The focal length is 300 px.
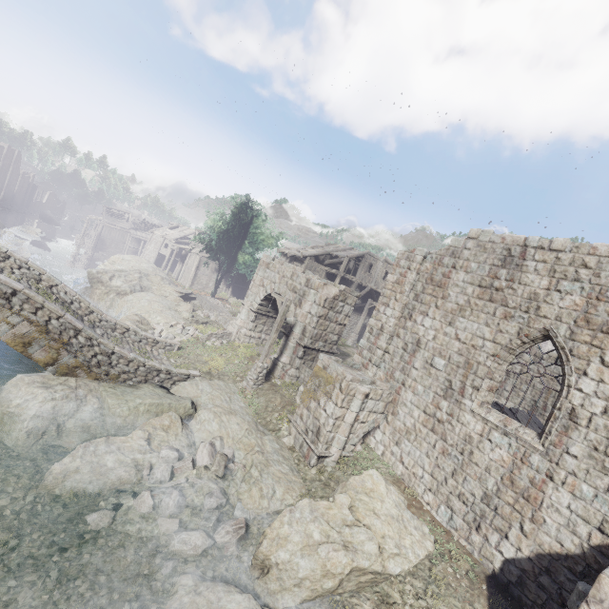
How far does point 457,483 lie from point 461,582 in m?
2.45

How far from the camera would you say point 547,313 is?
30.1ft

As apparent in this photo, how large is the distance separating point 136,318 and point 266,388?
11.1 meters

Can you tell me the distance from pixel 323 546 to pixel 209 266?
40.6m

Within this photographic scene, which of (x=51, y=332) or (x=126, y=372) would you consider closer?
(x=51, y=332)

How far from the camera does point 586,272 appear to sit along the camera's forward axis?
8.73 m

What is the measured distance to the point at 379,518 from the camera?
7.69 meters

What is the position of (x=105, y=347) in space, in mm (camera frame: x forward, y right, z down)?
(12203, -7989, 1735)

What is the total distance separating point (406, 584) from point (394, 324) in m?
8.25

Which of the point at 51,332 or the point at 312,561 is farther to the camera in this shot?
the point at 51,332

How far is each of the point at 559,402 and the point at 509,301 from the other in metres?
3.26

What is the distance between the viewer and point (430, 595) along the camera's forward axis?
25.1 feet

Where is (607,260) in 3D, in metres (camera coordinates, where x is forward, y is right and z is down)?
(8.45, 8.41, -1.23)

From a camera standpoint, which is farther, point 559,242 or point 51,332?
point 51,332

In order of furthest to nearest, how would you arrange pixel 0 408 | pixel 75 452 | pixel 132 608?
pixel 0 408
pixel 75 452
pixel 132 608

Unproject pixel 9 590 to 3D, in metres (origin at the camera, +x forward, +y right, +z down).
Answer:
(6.04, -5.86, 5.67)

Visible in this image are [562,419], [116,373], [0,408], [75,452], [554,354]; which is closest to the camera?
[562,419]

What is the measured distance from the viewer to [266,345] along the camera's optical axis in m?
15.5

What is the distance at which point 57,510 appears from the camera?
7797 millimetres

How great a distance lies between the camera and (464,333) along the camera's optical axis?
10.9m

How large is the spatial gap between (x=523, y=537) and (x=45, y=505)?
1263 centimetres

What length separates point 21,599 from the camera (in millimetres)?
5953

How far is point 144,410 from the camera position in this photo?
11.3 metres
